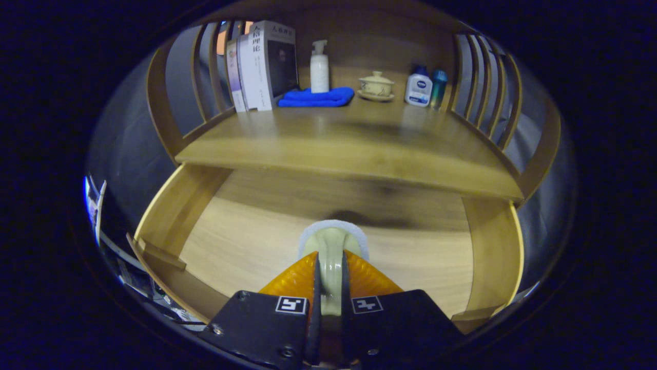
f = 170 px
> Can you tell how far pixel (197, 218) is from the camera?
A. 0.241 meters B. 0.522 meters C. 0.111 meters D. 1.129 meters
A
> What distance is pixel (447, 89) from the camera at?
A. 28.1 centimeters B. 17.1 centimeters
A
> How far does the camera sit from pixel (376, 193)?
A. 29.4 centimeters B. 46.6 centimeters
A
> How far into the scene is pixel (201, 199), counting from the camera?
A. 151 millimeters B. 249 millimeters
B
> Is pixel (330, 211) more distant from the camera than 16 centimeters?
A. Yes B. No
A
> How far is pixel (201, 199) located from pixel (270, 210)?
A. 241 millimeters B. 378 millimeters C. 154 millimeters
C
